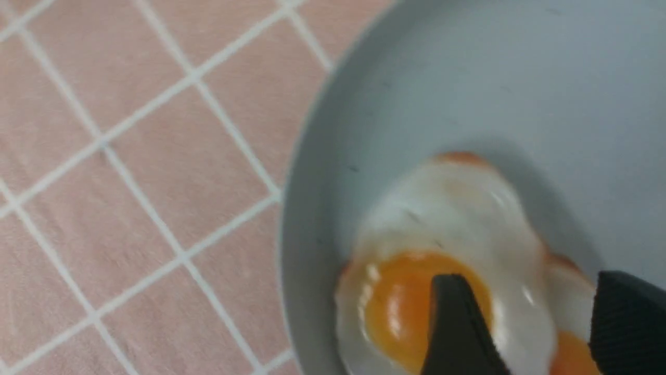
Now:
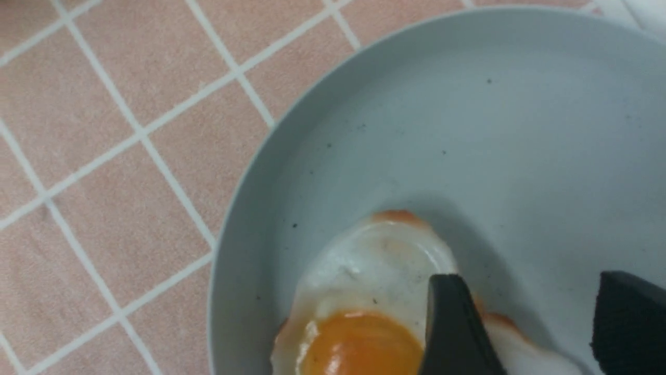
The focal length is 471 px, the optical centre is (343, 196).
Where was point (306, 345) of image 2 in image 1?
[369, 286]
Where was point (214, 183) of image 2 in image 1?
[270, 126]
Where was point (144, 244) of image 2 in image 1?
[203, 188]
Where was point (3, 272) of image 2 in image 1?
[65, 217]
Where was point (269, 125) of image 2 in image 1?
[326, 65]
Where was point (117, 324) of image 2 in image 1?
[181, 266]
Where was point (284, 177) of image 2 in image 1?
[344, 119]
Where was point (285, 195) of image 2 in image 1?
[344, 137]
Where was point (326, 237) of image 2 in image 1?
[385, 179]
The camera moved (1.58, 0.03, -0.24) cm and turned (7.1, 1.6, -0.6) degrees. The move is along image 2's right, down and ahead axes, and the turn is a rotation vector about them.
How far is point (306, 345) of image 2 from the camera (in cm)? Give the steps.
Same point in image 1: (369, 286)
Lens distortion: small
Without the rotation = (369, 286) rotated by (-7.1, -1.6, 0.6) degrees = (355, 348)
Parallax in x = 355 - 306 = 49 px
Pixels from centre = 355 - 343 = 12 px
Depth = (focal length * move right - pixels from centre * move ahead) / parallax = (471 * 1.58 - 12 * (-0.24)) / 49 = (744.18 - (-2.88)) / 49 = 747.06 / 49 = 15.2 cm
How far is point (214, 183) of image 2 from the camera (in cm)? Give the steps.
Same point in image 1: (270, 126)
Lens distortion: small
Without the rotation = (270, 126) rotated by (-7.1, -1.6, 0.6) degrees = (258, 184)
Parallax in x = 258 - 214 = 44 px
Pixels from centre = 258 - 343 = -85 px
Depth = (focal length * move right - pixels from centre * move ahead) / parallax = (471 * 1.58 - (-85) * (-0.24)) / 44 = (744.18 - 20.4) / 44 = 723.78 / 44 = 16.4 cm
